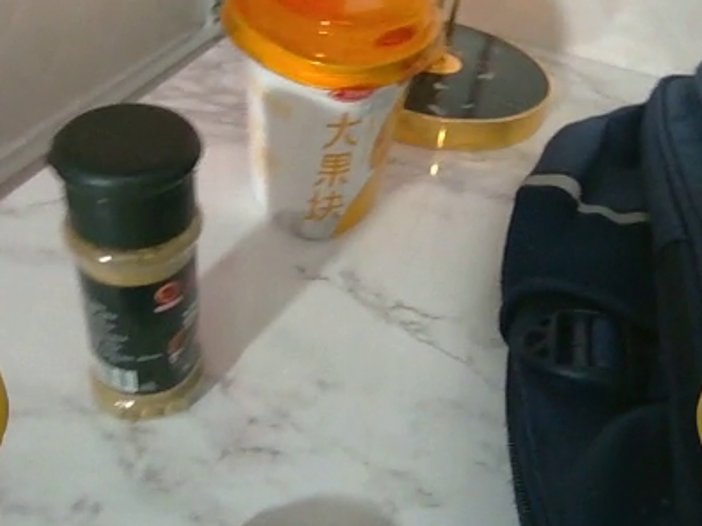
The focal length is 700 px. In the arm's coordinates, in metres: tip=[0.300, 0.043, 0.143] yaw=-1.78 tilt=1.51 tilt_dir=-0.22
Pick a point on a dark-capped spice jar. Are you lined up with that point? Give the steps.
Dark-capped spice jar: at (133, 261)
Spot straight below the gripper: below the image
Gap right in the image ≈ -0.054 m
Gap up in the image ≈ 0.085 m
Image right, in the arm's axes = (cos(yaw), sin(yaw)) = (cos(-1.78), sin(-1.78)) = (-0.208, -0.978)
Image up, in the arm's axes = (-sin(yaw), cos(yaw)) = (0.978, -0.208)
Move = gap right × image right + gap up × image up = -0.054 × (-0.208, -0.978) + 0.085 × (0.978, -0.208) = (0.094, 0.035) m
New position = tip + move = (0.300, 0.043) + (0.094, 0.035) = (0.394, 0.078) m
Distance to move = √(0.094² + 0.035²) = 0.100 m
Lined up (within 0.02 m)? 0.100 ≥ 0.02, so no
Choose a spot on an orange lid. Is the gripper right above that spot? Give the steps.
Orange lid: at (327, 18)
Spot straight below the gripper: below the image
Gap right in the image ≈ -0.007 m
Gap up in the image ≈ 0.198 m
Image right, in the arm's axes = (cos(yaw), sin(yaw)) = (cos(-1.78), sin(-1.78)) = (-0.208, -0.978)
Image up, in the arm's axes = (-sin(yaw), cos(yaw)) = (0.978, -0.208)
Move = gap right × image right + gap up × image up = -0.007 × (-0.208, -0.978) + 0.198 × (0.978, -0.208) = (0.195, -0.034) m
New position = tip + move = (0.300, 0.043) + (0.195, -0.034) = (0.495, 0.009) m
Distance to move = √(0.195² + (-0.034)²) = 0.198 m
Lined up (within 0.02 m)? 0.198 ≥ 0.02, so no
